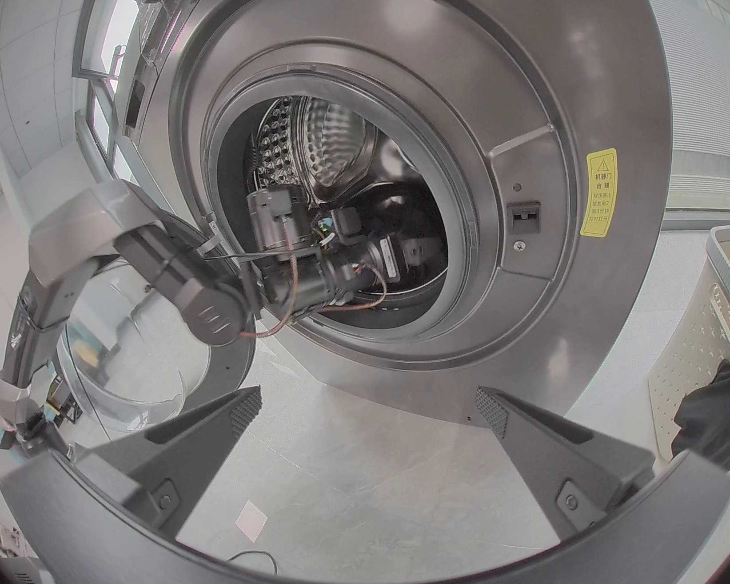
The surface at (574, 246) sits 11.5 centimetres from the camera.
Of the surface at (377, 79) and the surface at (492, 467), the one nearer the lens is the surface at (377, 79).
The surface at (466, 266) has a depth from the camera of 16.9 centimetres.
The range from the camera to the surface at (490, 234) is 14.6 centimetres.
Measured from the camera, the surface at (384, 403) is 51.8 centimetres away.
